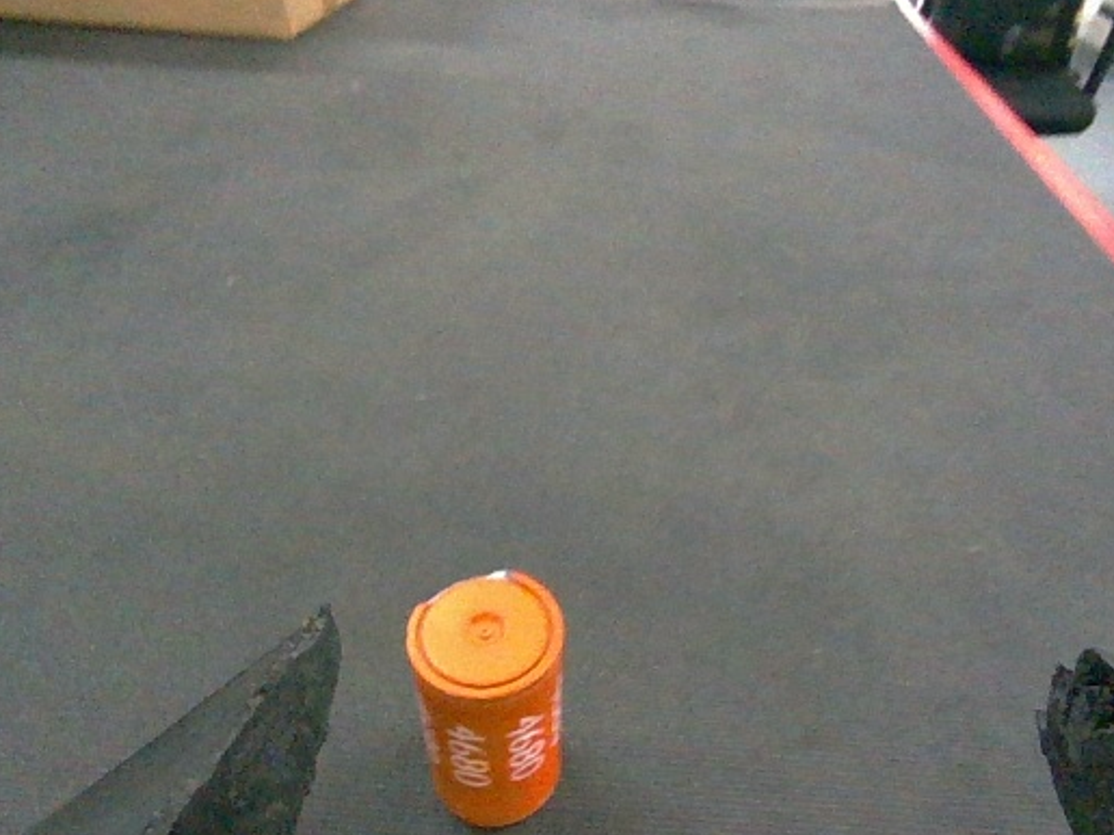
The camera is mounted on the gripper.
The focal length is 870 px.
Input: How broad is the orange cap? Roughly is fine. Answer in a sentence.
Output: Side to side, the width of the orange cap is about 4 cm.
